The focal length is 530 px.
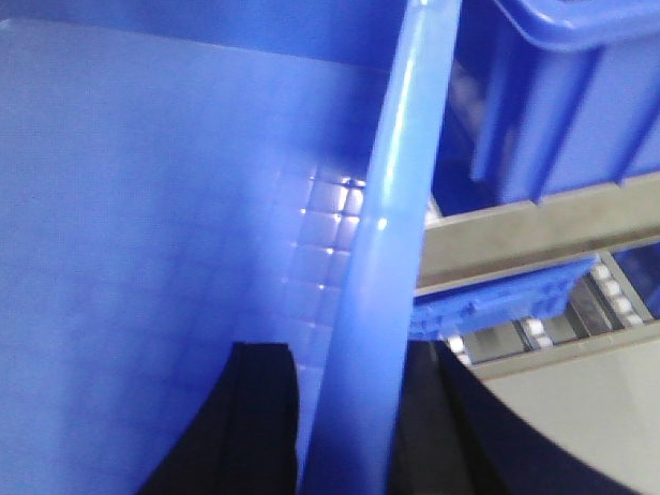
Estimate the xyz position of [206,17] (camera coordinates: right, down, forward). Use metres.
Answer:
(-0.081, -0.150, 0.343)

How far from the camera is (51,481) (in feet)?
0.78

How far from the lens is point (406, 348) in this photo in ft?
0.34

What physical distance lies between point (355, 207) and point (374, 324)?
8.10 inches

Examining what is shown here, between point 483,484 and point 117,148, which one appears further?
point 117,148

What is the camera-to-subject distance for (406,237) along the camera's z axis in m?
0.12

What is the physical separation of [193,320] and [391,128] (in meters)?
0.18

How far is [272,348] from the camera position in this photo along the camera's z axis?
0.10 metres

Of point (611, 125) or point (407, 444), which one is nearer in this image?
point (407, 444)

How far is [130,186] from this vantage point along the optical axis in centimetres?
31.0

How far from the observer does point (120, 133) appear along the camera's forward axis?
1.077 feet

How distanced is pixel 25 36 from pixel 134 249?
19.5 centimetres

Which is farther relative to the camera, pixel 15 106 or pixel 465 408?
pixel 15 106

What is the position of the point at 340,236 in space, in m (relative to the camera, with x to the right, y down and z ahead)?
(0.006, -0.006, 0.303)

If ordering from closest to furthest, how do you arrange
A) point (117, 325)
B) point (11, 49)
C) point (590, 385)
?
point (117, 325), point (11, 49), point (590, 385)

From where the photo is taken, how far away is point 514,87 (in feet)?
1.06

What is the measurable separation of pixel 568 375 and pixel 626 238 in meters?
0.66

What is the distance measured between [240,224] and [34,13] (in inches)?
9.03

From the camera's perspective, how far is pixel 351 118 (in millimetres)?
324

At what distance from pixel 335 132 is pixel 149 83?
12.9 centimetres

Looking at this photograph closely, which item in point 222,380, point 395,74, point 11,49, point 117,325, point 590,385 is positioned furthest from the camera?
point 590,385

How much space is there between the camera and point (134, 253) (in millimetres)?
291

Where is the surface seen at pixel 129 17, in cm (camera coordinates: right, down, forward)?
(-13.4, -15.4, 35.2)
